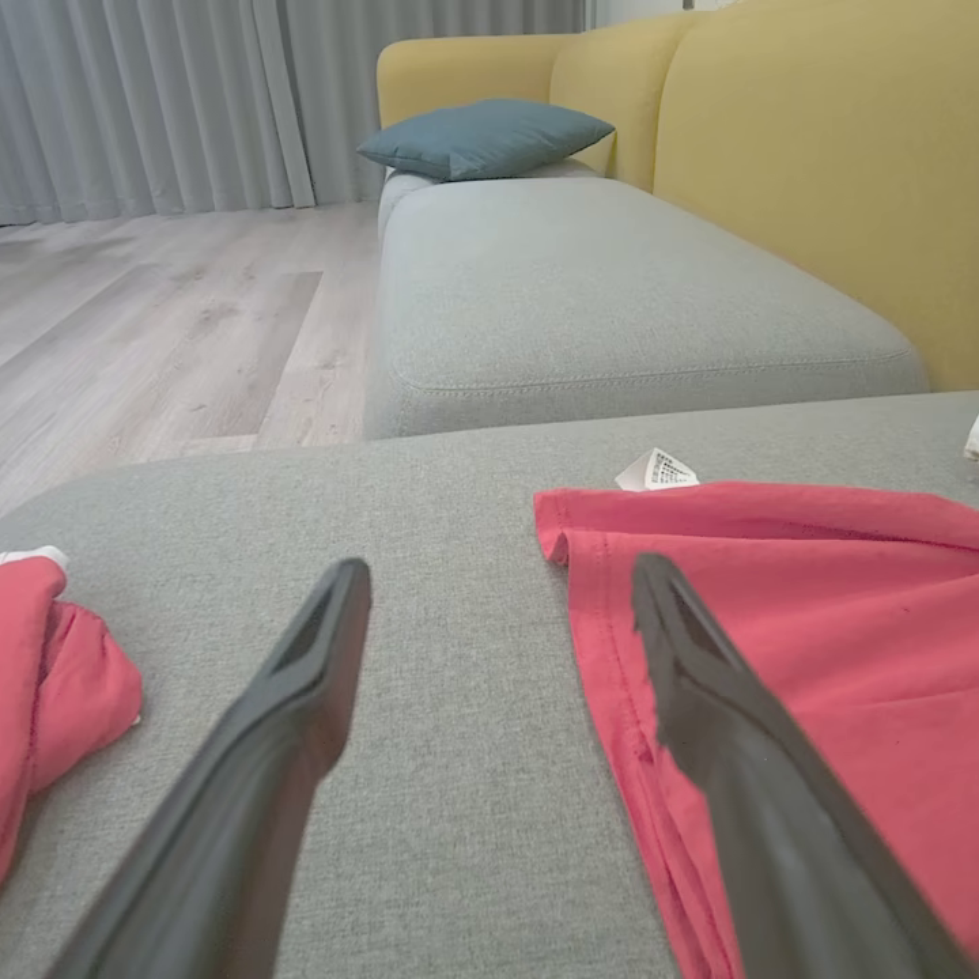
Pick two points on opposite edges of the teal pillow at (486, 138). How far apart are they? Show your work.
Actual size ~ 63.8 cm
Opposite edges: (362, 153), (611, 125)
Size in pixels = sqrt((611 - 362)**2 + (153 - 125)**2) = 251 px
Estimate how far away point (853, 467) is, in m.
0.37
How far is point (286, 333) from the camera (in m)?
1.73
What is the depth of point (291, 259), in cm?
243.6
